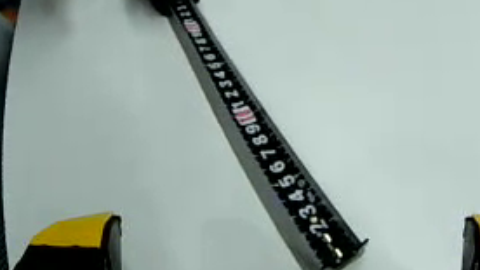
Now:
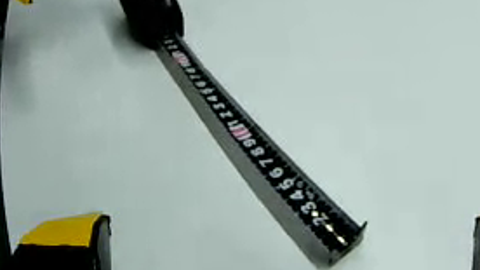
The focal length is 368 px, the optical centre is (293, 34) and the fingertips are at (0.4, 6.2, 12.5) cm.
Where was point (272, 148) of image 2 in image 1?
[276, 138]
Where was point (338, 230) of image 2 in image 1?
[336, 242]
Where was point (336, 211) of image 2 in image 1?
[337, 219]
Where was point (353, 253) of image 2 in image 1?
[349, 268]
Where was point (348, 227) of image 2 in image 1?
[348, 240]
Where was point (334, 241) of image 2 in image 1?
[330, 254]
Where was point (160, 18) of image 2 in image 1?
out of view
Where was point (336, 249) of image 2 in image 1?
[330, 266]
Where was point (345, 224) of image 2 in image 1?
[345, 236]
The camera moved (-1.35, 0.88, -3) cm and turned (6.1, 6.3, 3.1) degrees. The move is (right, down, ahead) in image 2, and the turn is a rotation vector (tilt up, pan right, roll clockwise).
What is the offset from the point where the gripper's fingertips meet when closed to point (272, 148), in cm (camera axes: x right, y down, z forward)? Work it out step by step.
Same point in image 1: (276, 138)
Lens distortion: small
Without the rotation = (276, 138) rotated by (-6.1, -6.3, -3.1) degrees = (241, 185)
Parallax in y = 185 - 148 = 37 px
Pixels from centre = 185 - 34 = 151 px
Depth = (focal length · move down - pixels from centre · move ahead) / parallax = (368 · 0.88 - 151 · (-3)) / 37 = (323.84 - (-453)) / 37 = 776.84 / 37 = 21.0 cm
Right of the camera ≈ -1.2 cm
Down from the camera ≈ 6.7 cm
From the fingertips = (right, down, depth) - fingertips = (-1.2, 6.7, 21.0) - (0.4, 6.2, 12.5) = (-1.6, 0.5, 8.5) cm
Between the fingers? no
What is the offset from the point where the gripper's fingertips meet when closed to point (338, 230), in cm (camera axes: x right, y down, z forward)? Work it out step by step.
Same point in image 1: (336, 242)
Lens distortion: large, but it has little effect on this depth
Without the rotation = (336, 242) rotated by (-6.1, -6.3, -3.1) degrees = (310, 293)
Parallax in y = 293 - 230 = 63 px
Pixels from centre = 293 - 34 = 259 px
Depth = (focal length · move down - pixels from centre · move ahead) / parallax = (368 · 0.88 - 259 · (-3)) / 63 = (323.84 - (-777)) / 63 = 1100.84 / 63 = 17.5 cm
Right of the camera ≈ 2.4 cm
Down from the camera ≈ 10.4 cm
From the fingertips = (right, down, depth) - fingertips = (2.4, 10.4, 17.5) - (0.4, 6.2, 12.5) = (2.0, 4.2, 5.0) cm
Between the fingers? no
